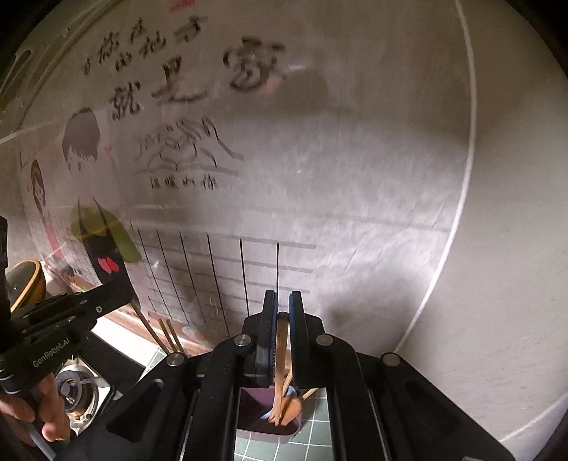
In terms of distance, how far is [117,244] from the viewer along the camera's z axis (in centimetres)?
29.3

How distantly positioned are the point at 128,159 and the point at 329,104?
0.791ft

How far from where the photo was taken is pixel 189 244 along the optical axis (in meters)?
0.253

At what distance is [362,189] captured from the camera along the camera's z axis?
181 millimetres

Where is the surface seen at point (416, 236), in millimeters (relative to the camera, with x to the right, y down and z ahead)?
(133, -4, 189)

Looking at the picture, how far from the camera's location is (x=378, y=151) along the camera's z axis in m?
0.161

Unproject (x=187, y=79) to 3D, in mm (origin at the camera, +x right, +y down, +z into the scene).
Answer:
(-94, -159, 157)

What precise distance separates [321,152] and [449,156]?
0.121 meters

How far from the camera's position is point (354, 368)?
61mm

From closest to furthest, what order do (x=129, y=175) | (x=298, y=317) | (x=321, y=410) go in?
(x=298, y=317) < (x=129, y=175) < (x=321, y=410)

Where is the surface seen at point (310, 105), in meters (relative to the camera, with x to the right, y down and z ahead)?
(0.022, -0.112, 0.155)

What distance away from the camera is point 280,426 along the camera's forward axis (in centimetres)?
22.7

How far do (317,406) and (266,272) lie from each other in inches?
11.20

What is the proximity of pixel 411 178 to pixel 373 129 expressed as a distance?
0.178 ft

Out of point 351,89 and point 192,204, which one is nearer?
point 351,89

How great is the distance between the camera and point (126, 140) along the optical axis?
0.655ft

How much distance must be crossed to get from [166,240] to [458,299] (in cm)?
34.2

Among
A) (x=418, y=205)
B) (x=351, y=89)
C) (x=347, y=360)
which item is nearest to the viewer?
(x=347, y=360)

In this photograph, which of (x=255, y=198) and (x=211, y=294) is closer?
(x=255, y=198)

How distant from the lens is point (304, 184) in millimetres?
190

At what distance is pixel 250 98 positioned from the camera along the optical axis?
0.160 meters

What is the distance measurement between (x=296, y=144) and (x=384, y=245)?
0.418 ft
